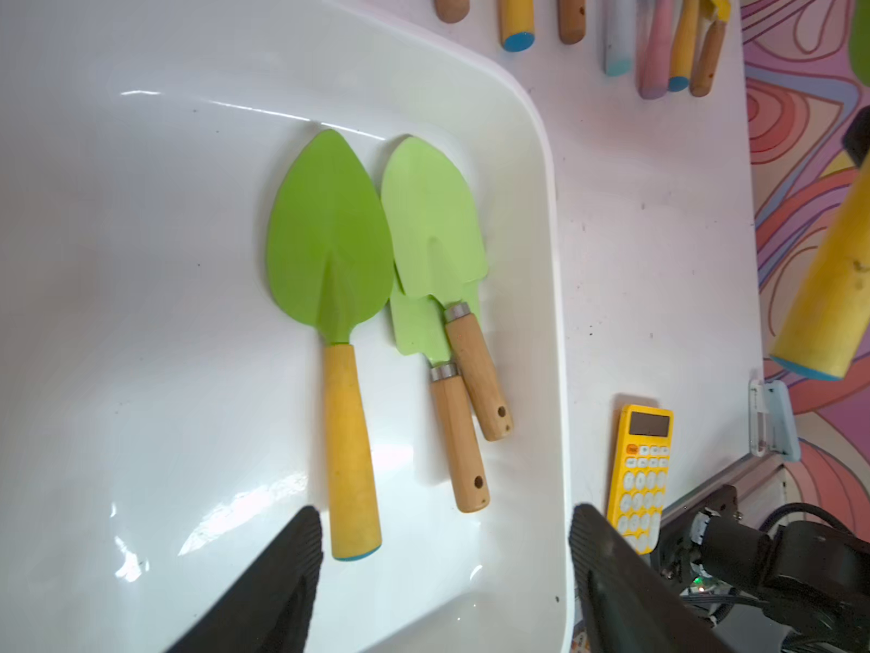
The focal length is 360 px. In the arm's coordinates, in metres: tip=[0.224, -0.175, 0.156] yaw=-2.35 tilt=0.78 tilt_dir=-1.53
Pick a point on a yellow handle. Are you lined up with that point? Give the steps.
Yellow handle: at (351, 474)
Where the gripper would land if it went straight down: (322, 438)
Offset right in the image ≈ 0.011 m
Offset up in the image ≈ -0.016 m
Image right, in the arm's axes = (cos(yaw), sin(yaw)) = (cos(-2.35), sin(-2.35)) = (-0.703, -0.711)
Image up, in the arm's axes = (-sin(yaw), cos(yaw)) = (0.711, -0.703)
Move = offset right * image right + offset up * image up = 0.011 * (-0.703, -0.711) + (-0.016) * (0.711, -0.703) = (-0.019, 0.003) m
Target = tip + move = (0.224, -0.175) + (-0.019, 0.003) = (0.205, -0.172) m
Distance to move = sqrt((-0.019)^2 + 0.003^2) = 0.019 m
Lined up (within 0.02 m)? 0.019 < 0.02, so yes
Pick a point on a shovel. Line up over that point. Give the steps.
Shovel: at (329, 248)
Where the gripper would land if it went straight down: (322, 438)
Offset right in the image ≈ 0.005 m
Offset up in the image ≈ 0.098 m
Image right, in the arm's axes = (cos(yaw), sin(yaw)) = (cos(-2.35), sin(-2.35)) = (-0.703, -0.711)
Image up, in the arm's axes = (-sin(yaw), cos(yaw)) = (0.711, -0.703)
Move = offset right * image right + offset up * image up = 0.005 * (-0.703, -0.711) + 0.098 * (0.711, -0.703) = (0.066, -0.072) m
Target = tip + move = (0.224, -0.175) + (0.066, -0.072) = (0.290, -0.247) m
Distance to move = sqrt(0.066^2 + (-0.072)^2) = 0.098 m
Lined up to begin with (within 0.02 m)? 0.098 >= 0.02, so no
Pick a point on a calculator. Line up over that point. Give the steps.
Calculator: at (637, 481)
Where the gripper would land if it went straight down: (322, 438)
Offset right in the image ≈ 0.301 m
Offset up in the image ≈ -0.078 m
Image right, in the arm's axes = (cos(yaw), sin(yaw)) = (cos(-2.35), sin(-2.35)) = (-0.703, -0.711)
Image up, in the arm's axes = (-sin(yaw), cos(yaw)) = (0.711, -0.703)
Move = offset right * image right + offset up * image up = 0.301 * (-0.703, -0.711) + (-0.078) * (0.711, -0.703) = (-0.267, -0.159) m
Target = tip + move = (0.224, -0.175) + (-0.267, -0.159) = (-0.043, -0.334) m
Distance to move = sqrt((-0.267)^2 + (-0.159)^2) = 0.311 m
Lined up to begin with (within 0.02 m)? 0.311 >= 0.02, so no
